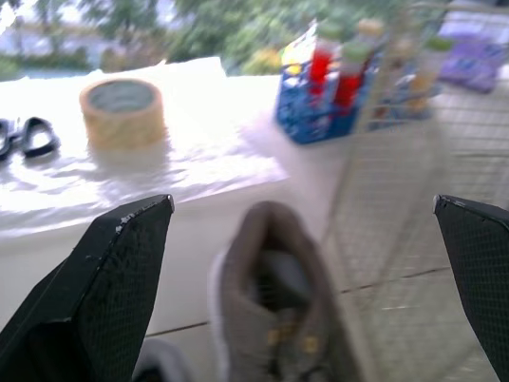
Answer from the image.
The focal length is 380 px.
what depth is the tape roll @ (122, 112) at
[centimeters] Its depth is about 41.8 cm.
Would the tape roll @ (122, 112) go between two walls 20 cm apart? Yes
